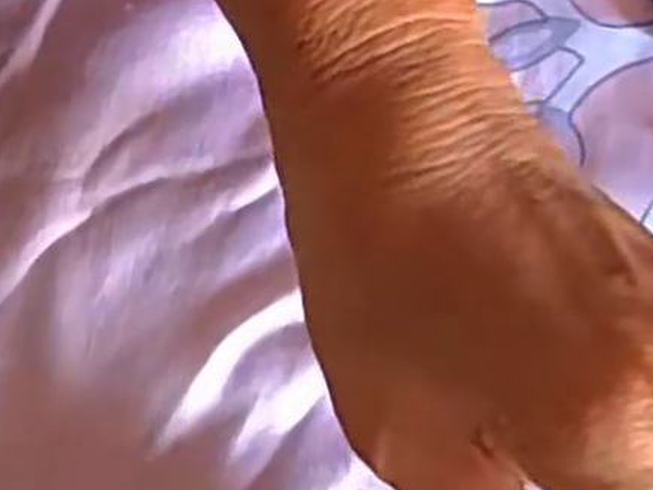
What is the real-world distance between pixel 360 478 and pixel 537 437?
11.8cm

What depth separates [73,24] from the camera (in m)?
0.304

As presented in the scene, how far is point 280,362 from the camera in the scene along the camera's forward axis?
29.8 cm

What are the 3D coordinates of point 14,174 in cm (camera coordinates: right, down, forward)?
(-8.7, -2.0, 30.1)

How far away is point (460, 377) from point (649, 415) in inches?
1.27

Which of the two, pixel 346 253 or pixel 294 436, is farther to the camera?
pixel 294 436

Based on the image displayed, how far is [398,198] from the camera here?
200mm

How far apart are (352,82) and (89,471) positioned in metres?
0.144

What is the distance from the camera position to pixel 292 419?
0.978ft

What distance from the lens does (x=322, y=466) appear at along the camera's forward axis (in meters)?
0.297

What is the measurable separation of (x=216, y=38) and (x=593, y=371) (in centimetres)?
16.3

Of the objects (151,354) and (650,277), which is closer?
(650,277)

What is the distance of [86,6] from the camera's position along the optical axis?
30.5cm

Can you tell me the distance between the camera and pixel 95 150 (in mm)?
302

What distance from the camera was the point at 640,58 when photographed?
1.001ft

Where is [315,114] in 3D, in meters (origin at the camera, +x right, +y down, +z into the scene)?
(-0.002, -0.026, 0.209)

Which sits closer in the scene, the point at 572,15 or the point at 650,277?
the point at 650,277

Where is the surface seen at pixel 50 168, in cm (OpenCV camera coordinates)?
(-7.7, -2.1, 30.1)

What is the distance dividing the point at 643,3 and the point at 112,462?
195mm

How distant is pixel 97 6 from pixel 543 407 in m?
0.183

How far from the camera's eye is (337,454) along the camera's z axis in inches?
11.73
